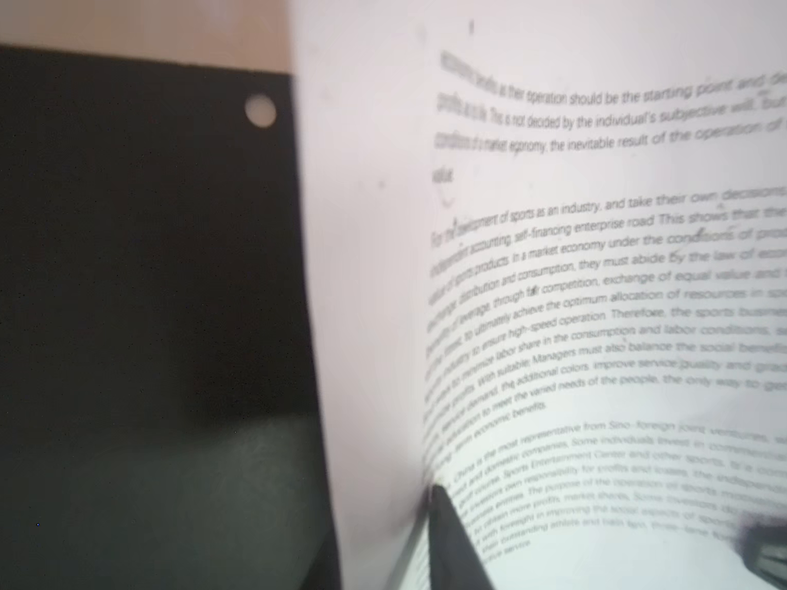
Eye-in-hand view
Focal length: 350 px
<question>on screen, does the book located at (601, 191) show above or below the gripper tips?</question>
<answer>above</answer>
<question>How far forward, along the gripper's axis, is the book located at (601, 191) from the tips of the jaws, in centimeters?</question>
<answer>about 4.6 centimeters</answer>
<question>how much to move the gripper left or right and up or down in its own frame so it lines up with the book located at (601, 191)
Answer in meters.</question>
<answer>right: 0.064 meters; up: 0.070 meters</answer>
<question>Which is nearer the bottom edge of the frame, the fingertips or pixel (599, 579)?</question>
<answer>pixel (599, 579)</answer>
